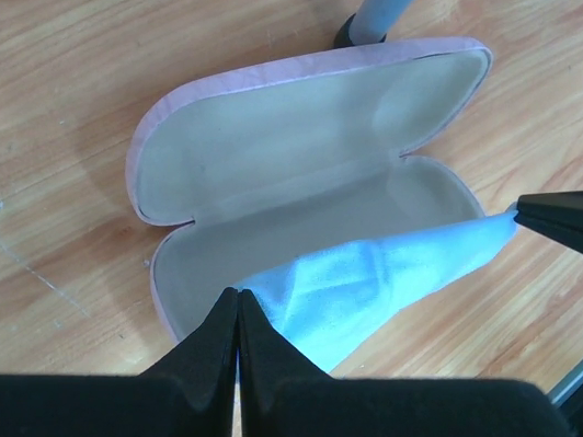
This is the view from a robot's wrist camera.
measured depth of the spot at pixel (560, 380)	38.6cm
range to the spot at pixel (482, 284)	30.7cm
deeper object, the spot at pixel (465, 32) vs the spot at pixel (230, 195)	The spot at pixel (465, 32)
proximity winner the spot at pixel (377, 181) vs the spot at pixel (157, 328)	The spot at pixel (157, 328)
